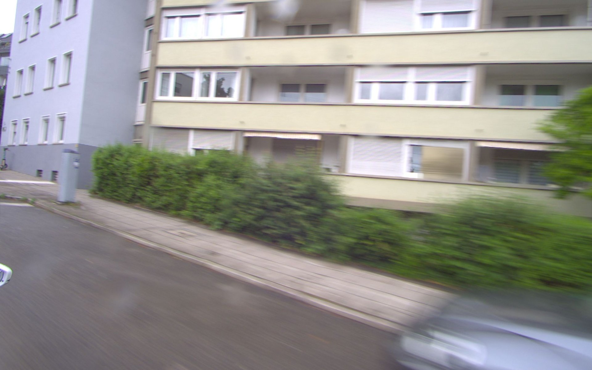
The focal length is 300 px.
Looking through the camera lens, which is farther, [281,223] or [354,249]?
[281,223]

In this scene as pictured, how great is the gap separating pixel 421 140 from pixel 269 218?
7245 millimetres

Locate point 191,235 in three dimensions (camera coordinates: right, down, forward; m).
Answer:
(-2.68, 1.04, 7.71)

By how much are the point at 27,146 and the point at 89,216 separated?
12.9m

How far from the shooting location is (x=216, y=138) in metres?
13.7

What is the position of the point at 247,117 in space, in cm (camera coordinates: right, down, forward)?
(-220, -319, 1334)

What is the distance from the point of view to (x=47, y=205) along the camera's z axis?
952 centimetres

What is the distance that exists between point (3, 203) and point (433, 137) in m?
14.6

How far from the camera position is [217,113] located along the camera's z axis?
13687mm

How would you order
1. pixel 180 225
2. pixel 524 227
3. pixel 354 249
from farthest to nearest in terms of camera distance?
pixel 180 225 → pixel 354 249 → pixel 524 227

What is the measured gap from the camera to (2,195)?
10.1 meters

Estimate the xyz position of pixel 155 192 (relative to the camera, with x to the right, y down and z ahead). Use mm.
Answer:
(-4989, -32, 10730)

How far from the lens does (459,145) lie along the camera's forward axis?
11.5 meters

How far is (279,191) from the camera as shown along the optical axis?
296 inches

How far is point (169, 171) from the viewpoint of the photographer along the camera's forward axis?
1021 cm

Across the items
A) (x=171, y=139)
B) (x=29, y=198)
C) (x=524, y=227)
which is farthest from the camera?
(x=171, y=139)

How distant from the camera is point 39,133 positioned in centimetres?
1640

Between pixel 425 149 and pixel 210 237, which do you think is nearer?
pixel 210 237

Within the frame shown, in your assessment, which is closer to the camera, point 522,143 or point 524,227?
point 524,227

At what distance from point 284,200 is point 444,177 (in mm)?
7295

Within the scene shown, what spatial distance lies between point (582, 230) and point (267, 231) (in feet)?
20.3

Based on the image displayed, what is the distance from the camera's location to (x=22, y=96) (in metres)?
17.9

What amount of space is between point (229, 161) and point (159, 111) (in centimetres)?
560
